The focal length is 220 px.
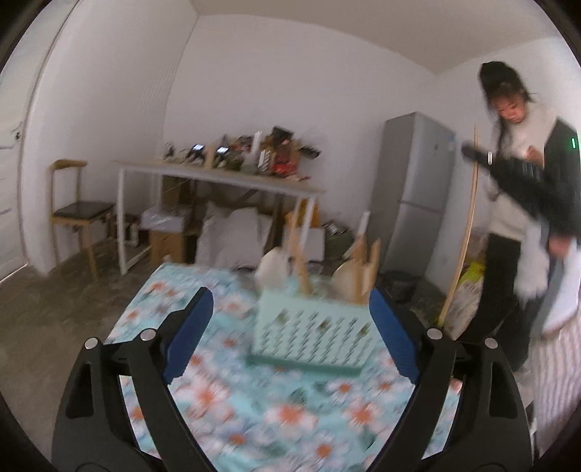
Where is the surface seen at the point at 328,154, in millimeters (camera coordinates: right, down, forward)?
(387, -815, 2248)

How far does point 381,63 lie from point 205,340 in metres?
3.062

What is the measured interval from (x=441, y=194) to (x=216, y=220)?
207.6cm

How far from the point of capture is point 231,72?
6.380ft

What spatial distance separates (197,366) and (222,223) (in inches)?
52.70

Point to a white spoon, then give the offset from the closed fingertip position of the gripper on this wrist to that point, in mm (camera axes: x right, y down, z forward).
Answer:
(274, 269), offset (-24, 19, 183)

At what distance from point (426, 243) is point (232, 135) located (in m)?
2.299

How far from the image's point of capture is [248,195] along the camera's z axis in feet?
6.535

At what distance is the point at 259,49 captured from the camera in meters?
1.893

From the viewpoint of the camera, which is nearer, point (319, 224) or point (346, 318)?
point (346, 318)

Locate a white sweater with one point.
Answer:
(504, 217)

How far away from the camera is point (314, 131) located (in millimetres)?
2179

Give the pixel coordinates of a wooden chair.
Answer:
(78, 214)

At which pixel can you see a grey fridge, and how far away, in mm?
(418, 189), 1824 mm

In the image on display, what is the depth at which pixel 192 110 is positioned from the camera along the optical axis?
2.028m

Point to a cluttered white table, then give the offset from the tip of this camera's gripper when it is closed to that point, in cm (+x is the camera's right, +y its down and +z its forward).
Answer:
(225,178), offset (-32.4, -29.3, 91.2)

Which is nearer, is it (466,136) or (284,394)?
(284,394)

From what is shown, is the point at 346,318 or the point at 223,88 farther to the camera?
the point at 223,88

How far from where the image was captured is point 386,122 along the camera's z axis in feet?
7.062

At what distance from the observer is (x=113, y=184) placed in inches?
57.79

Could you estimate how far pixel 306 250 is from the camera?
1965 mm

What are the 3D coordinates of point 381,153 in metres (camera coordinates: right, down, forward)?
(1.002, -0.863, 2.245)

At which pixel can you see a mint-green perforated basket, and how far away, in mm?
(312, 332), 285 mm
